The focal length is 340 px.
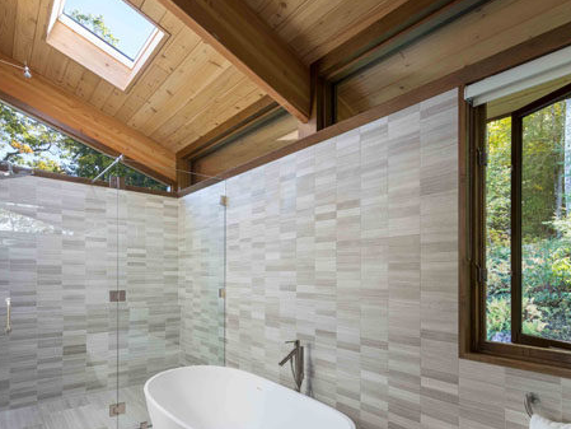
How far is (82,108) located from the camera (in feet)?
12.9

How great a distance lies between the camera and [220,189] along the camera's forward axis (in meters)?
3.49

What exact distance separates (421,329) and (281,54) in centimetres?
203

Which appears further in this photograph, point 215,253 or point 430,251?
point 215,253

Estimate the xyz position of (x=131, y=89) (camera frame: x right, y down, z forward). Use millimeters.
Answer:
(-1471, -1150, 3595)

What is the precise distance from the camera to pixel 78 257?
10.7 ft

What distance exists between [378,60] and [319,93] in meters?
0.46

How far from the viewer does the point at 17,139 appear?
3636mm

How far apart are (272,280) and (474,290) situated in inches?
60.8

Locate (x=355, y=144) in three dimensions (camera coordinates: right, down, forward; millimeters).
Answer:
(454, -417, 2265)

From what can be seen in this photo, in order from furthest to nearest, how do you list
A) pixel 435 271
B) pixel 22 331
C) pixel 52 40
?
pixel 52 40
pixel 22 331
pixel 435 271

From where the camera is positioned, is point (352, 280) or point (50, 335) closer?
point (352, 280)

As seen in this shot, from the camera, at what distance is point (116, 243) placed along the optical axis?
3.36m

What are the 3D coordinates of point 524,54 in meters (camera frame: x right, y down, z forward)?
(1.05, -0.68, 1.58)

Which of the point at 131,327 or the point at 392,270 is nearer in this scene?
the point at 392,270

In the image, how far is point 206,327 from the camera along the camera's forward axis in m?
3.40

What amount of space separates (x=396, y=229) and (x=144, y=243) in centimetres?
257

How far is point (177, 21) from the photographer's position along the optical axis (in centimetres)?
287

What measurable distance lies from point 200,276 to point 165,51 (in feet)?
6.61

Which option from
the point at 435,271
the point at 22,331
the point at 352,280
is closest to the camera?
the point at 435,271

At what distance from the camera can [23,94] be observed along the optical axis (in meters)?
3.71

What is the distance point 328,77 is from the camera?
2.66 metres

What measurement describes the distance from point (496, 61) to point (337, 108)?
3.82ft
